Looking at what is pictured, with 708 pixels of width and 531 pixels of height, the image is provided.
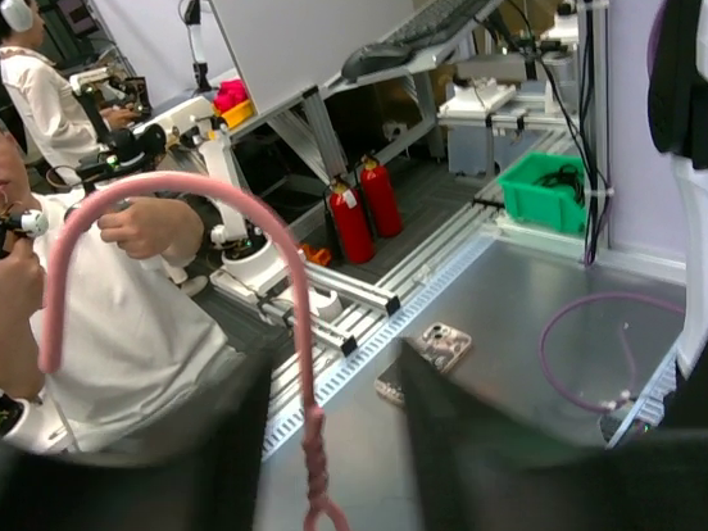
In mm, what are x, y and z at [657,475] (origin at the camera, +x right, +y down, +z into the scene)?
(20, 14, 32)

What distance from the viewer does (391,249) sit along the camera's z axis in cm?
270.1

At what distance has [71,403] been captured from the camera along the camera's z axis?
1.091 metres

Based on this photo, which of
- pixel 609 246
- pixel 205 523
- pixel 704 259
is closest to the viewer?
pixel 205 523

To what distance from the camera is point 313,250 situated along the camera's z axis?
102.67 inches

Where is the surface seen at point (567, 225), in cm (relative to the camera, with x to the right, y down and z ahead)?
(37.1, -7.0, 88.2)

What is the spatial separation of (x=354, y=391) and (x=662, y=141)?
1.658ft

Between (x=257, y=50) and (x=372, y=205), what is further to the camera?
(x=372, y=205)

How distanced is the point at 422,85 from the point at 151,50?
5.577 feet

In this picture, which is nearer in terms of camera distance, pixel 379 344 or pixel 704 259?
pixel 704 259

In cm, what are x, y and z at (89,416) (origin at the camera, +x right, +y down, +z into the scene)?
(-60.4, 34.4, 111.3)

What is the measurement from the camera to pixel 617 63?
64.8cm

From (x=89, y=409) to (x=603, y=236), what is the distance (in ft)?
3.624

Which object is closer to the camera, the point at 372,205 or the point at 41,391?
the point at 41,391

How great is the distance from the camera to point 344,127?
10.591 ft

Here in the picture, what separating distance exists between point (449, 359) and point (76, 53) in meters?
3.726

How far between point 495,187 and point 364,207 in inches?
65.11

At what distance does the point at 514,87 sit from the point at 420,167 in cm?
199.3

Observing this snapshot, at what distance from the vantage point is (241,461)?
3.66 inches

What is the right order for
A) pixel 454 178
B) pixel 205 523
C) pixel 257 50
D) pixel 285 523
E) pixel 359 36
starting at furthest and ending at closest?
pixel 454 178, pixel 359 36, pixel 257 50, pixel 285 523, pixel 205 523

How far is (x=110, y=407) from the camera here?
112.0cm

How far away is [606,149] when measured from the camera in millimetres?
717

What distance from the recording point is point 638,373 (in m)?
0.626
